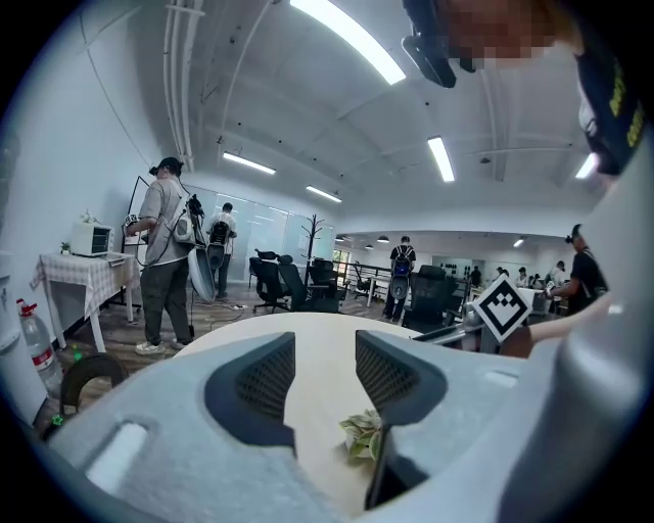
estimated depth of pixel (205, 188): 3.18 m.
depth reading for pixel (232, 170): 3.51 m.
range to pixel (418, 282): 1.76 m.
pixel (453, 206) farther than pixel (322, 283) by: 0.95 m.
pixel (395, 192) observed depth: 4.47 m.
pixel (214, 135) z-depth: 2.56 m.
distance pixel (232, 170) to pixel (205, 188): 0.89 m.
